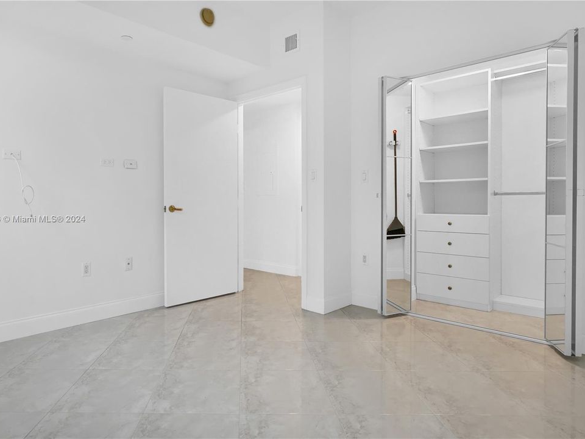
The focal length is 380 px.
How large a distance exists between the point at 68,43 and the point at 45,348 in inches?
94.5

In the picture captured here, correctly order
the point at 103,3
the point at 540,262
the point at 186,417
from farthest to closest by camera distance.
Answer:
the point at 540,262
the point at 103,3
the point at 186,417

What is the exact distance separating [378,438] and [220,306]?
2.38 metres

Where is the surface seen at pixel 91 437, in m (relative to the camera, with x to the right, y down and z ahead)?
(-0.85, 0.92, 1.60)

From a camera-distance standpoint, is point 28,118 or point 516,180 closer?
point 28,118

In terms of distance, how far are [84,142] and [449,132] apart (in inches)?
140

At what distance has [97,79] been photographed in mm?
3278

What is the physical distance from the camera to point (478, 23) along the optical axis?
9.75 ft

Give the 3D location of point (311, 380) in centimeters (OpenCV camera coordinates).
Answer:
(11, 90, 215)

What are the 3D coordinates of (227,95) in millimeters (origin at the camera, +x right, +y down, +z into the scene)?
(-743, -1415, 4345)

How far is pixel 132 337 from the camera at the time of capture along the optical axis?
2857 millimetres

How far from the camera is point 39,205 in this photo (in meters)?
2.96

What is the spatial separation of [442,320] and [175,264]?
2483 mm

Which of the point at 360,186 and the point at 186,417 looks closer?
the point at 186,417

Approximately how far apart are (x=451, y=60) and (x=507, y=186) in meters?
1.41

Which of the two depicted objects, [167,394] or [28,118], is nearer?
[167,394]

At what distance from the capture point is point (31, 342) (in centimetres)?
274

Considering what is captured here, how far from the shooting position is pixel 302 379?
7.08 feet

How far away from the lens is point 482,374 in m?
2.23

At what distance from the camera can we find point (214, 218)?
159 inches

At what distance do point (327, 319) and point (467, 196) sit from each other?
78.2 inches

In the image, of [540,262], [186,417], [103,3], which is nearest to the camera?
[186,417]

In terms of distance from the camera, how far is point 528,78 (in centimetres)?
361
